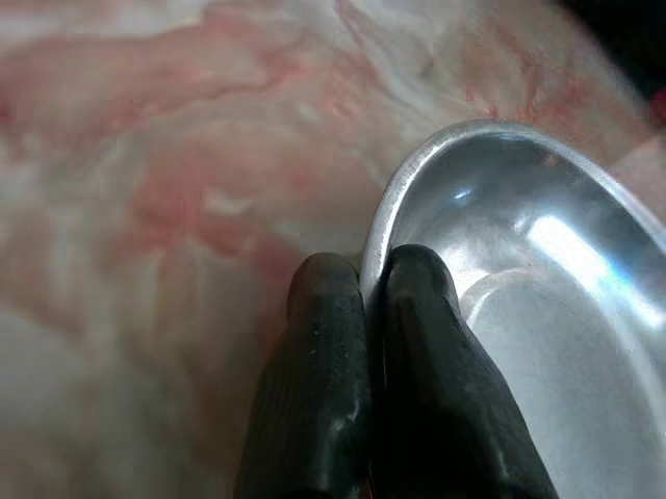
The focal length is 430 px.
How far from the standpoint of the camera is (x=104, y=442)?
0.289ft

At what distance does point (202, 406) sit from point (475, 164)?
11.4 centimetres

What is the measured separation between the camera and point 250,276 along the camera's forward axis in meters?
0.126

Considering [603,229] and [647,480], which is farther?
[603,229]

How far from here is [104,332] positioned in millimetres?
98

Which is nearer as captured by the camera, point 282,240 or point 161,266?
point 161,266

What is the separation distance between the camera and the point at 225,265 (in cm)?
12.3

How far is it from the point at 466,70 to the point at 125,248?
0.288 meters

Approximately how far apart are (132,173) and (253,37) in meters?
0.104

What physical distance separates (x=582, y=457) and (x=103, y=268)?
156 mm

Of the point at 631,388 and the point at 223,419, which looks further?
the point at 631,388

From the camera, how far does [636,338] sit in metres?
0.172

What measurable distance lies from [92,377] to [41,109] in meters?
0.080

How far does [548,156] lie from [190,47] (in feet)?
0.476

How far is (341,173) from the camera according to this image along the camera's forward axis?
171mm

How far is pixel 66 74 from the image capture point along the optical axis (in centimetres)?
13.1

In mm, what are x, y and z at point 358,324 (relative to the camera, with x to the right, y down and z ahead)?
(3, 12, 69)

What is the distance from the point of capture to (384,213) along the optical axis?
0.112m

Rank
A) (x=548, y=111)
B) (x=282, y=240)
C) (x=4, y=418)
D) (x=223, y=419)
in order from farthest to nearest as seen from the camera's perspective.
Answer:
(x=548, y=111)
(x=282, y=240)
(x=223, y=419)
(x=4, y=418)

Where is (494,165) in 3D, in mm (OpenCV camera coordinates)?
(56, -31, 151)

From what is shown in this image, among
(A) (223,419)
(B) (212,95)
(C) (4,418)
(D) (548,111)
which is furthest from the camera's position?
(D) (548,111)

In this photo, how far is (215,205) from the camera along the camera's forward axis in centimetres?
13.3

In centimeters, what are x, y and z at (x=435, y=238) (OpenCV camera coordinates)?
(3.5, -0.4, 14.9)
